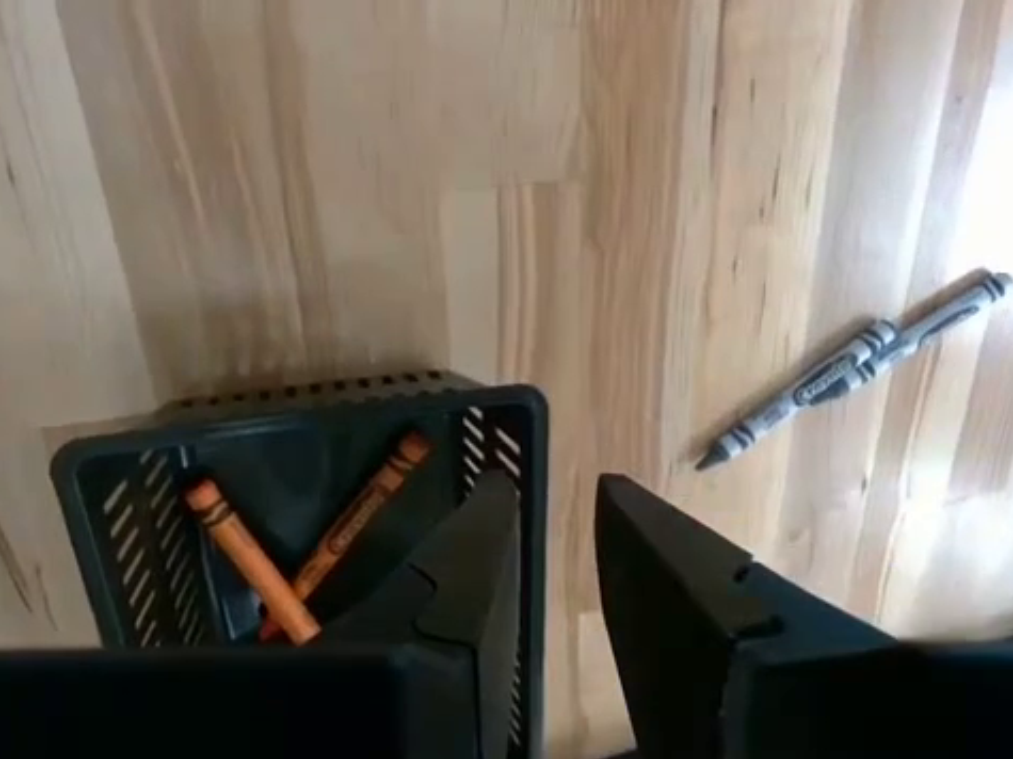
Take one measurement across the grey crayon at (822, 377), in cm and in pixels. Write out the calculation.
Actual size ~ 9.1 cm
Endpoints: (701, 468), (893, 325)
Apparent size = sqrt((893 - 701)**2 + (468 - 325)**2) = 239 px
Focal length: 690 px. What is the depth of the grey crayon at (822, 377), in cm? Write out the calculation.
Depth = focal length * actual size / apparent size = 690 * 9.1 / 239 = 26.3 cm
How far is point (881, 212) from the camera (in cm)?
24.7
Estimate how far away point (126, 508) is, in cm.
17.2
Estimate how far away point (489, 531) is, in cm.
8.2
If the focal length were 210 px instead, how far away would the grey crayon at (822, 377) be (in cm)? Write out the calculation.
Depth = focal length * actual size / apparent size = 210 * 9.1 / 239 = 8.0 cm
